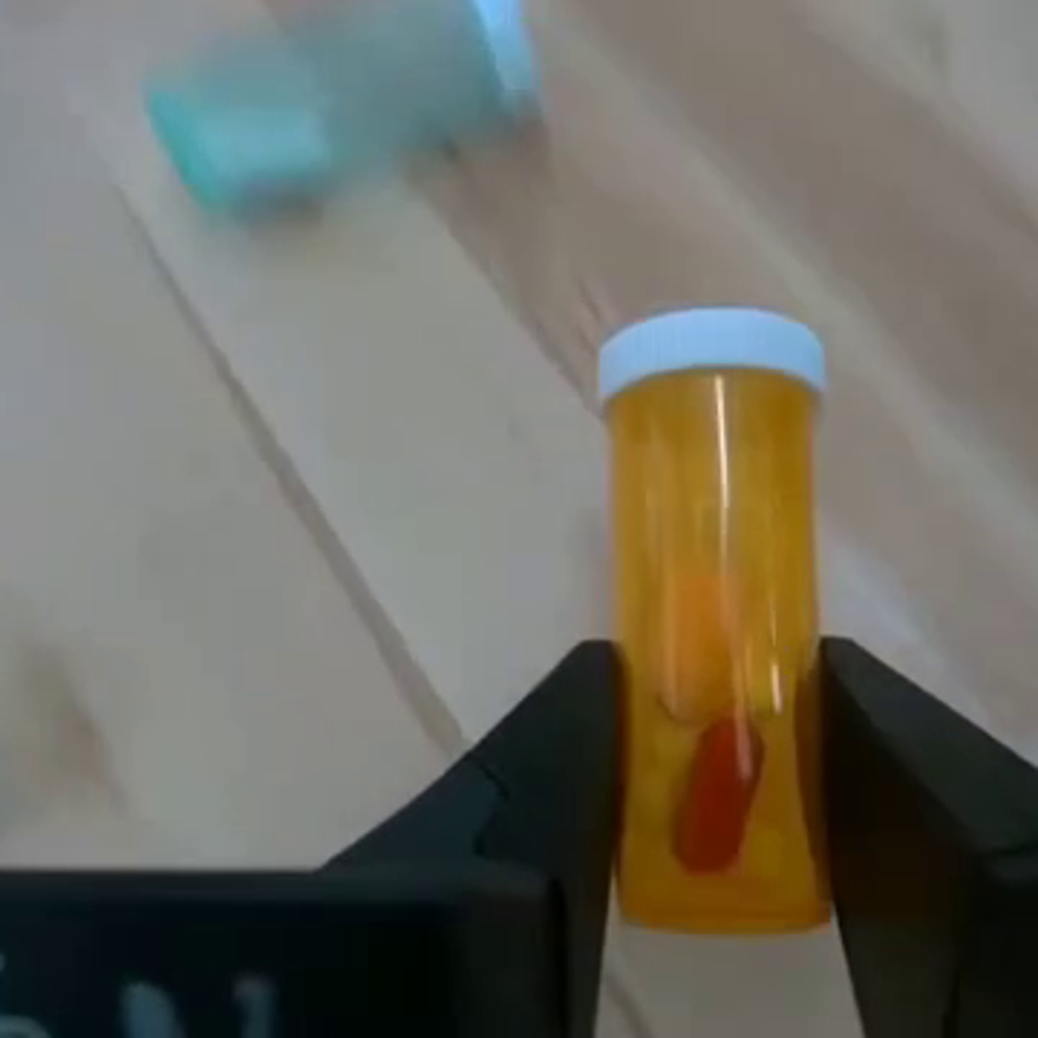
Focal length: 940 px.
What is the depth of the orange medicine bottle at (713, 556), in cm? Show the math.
Real size ≈ 6.2 cm
Edges: (711, 309), (718, 932)
Size in pixels = √((718 − 711)² + (932 − 309)²) = 623 px
Distance from the camera = focal length × real size ÷ size in pixels = 940 × 6.2 ÷ 623 = 9.4 cm
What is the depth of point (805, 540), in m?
0.098
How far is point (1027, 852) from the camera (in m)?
0.060
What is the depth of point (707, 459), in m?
0.095
